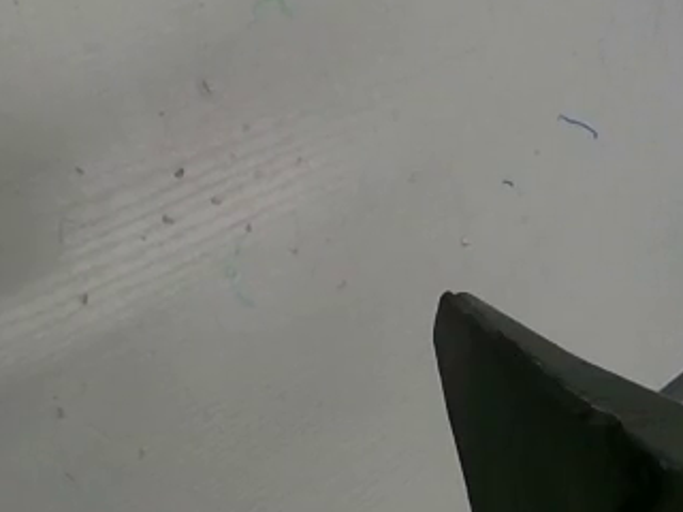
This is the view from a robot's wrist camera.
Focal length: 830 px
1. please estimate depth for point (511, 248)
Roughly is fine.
34 centimeters
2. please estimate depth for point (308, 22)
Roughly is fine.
28 centimeters
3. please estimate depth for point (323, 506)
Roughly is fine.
31 centimeters
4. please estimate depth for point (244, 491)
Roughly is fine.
30 centimeters
